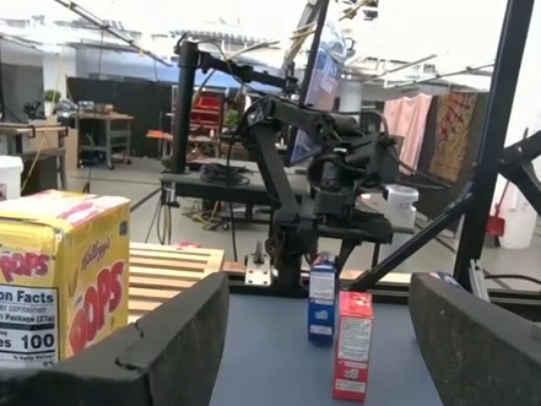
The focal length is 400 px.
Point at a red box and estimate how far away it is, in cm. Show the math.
Location: (356, 308)
Endpoints: (348, 399), (358, 293)
Span in pixels = √((358 - 348)² + (399 - 293)²) = 106 px
True span ≈ 13.3 cm
Depth = focal length × true span / span in pixels = 400 × 13.3 / 106 = 50.2 cm
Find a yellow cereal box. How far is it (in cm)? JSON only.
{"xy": [39, 253], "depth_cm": 13.7}
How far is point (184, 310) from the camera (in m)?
0.08
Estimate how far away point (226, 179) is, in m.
1.22
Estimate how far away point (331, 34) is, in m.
1.06
